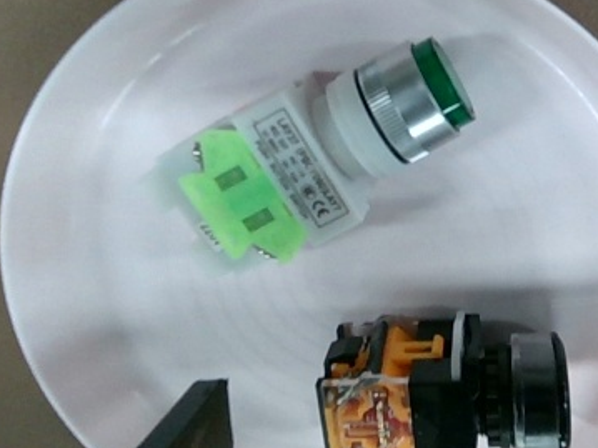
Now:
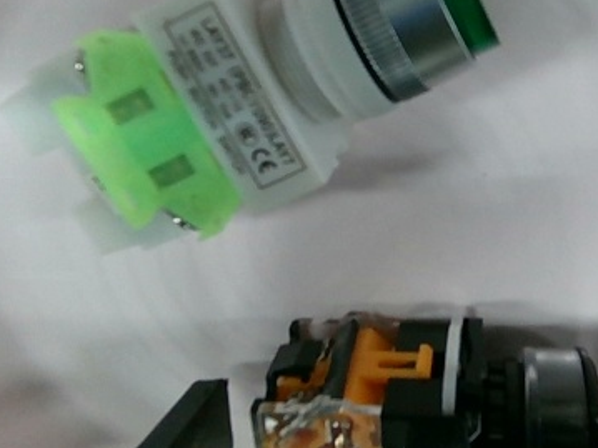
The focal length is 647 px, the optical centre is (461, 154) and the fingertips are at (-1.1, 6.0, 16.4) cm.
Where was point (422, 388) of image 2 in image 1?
[437, 364]
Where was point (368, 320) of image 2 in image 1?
[395, 321]
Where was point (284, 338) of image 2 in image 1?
[333, 337]
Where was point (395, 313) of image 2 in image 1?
[415, 314]
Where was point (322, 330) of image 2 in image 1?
[361, 330]
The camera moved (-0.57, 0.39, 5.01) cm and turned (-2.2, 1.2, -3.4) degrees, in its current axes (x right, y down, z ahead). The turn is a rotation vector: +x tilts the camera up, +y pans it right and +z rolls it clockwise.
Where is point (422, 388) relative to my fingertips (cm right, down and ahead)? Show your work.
In image 1: (437, 364)
Lens distortion: small
With the camera's turn undone = (437, 364) rotated by (2.2, -1.2, 3.4) degrees = (412, 335)
Parallax in y = 335 - 388 = -53 px
Pixels from centre = 335 - 154 = 181 px
Depth = (focal length · move down - pixels from centre · move ahead) / parallax = (647 · 0.39 - 181 · 5.01) / (-53) = (252.33 - 906.81) / (-53) = -654.48 / (-53) = 12.3 cm
Right of the camera = (x - centre x) · depth / focal length = (422 - 461) · 12.3 / 647 = -0.7 cm
Down from the camera = (y - centre y) · depth / focal length = (388 - 154) · 12.3 / 647 = 4.4 cm
Offset = (right, down, depth) - fingertips = (-0.7, 4.4, 12.3) - (-1.1, 6.0, 16.4) = (0.4, -1.6, -4.1) cm
Is that point where the fingertips would close? no
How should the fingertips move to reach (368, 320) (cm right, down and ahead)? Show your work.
In image 1: (395, 321)
Lens distortion: small
With the camera's turn undone = (395, 321) rotated by (2.2, -1.2, 3.4) degrees = (373, 291)
Parallax in y = 291 - 320 = -29 px
Pixels from centre = 291 - 154 = 137 px
Depth = (focal length · move down - pixels from centre · move ahead) / parallax = (647 · 0.39 - 137 · 5.01) / (-29) = (252.33 - 686.37) / (-29) = -434.04 / (-29) = 15.0 cm
Right of the camera = (x - centre x) · depth / focal length = (368 - 461) · 15.0 / 647 = -2.2 cm
Down from the camera = (y - centre y) · depth / focal length = (320 - 154) · 15.0 / 647 = 3.8 cm
Offset = (right, down, depth) - fingertips = (-2.2, 3.8, 15.0) - (-1.1, 6.0, 16.4) = (-1.1, -2.2, -1.4) cm
Is that point where the fingertips would close? no
